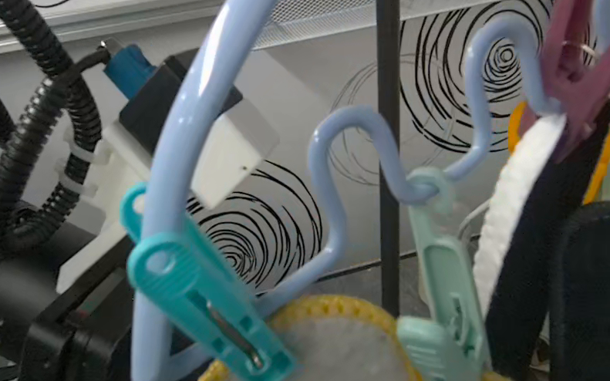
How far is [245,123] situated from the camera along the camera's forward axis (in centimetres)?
17.0

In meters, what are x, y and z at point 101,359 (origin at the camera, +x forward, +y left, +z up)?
(0.170, 0.067, -0.051)

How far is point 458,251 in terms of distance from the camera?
0.447ft

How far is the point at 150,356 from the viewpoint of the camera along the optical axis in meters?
0.12

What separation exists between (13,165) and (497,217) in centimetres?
14.6

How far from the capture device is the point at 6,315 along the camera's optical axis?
193mm

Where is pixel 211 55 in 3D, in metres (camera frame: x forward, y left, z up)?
(0.088, 0.016, 0.022)

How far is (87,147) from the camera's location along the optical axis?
188mm

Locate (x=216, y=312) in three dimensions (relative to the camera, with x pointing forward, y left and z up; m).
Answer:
(0.108, 0.019, -0.023)

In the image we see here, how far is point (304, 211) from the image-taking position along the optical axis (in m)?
0.80

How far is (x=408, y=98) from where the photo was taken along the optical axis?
766 mm

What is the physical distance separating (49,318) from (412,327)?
116 mm

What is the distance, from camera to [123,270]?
195 mm

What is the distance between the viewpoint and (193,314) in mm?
104

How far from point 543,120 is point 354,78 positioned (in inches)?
23.64

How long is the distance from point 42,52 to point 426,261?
0.13 meters

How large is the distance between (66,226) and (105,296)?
0.04 metres

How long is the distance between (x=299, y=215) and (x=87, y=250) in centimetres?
60.5
